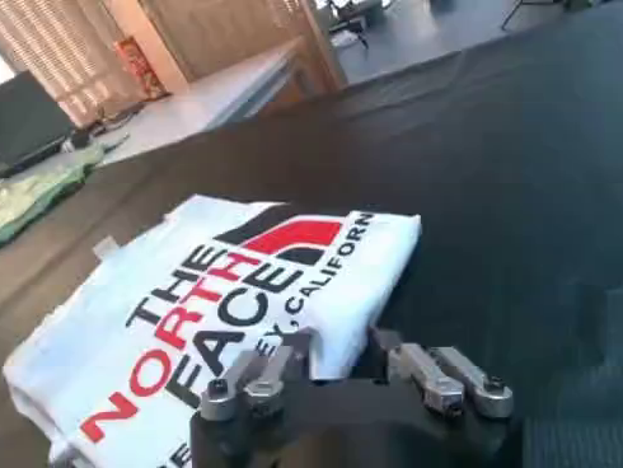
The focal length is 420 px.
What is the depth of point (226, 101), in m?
0.907
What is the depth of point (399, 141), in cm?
40.2
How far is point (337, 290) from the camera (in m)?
0.240
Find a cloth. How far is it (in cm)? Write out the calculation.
Pixel: (247, 272)
Edges: (19, 409), (408, 217)
Size in the image = sqrt((408 - 19)**2 + (409 - 217)**2) = 434 px
True size ~ 30.4 cm
Distance = focal length * true size / size in the image = 420 * 30.4 / 434 = 29.4 cm
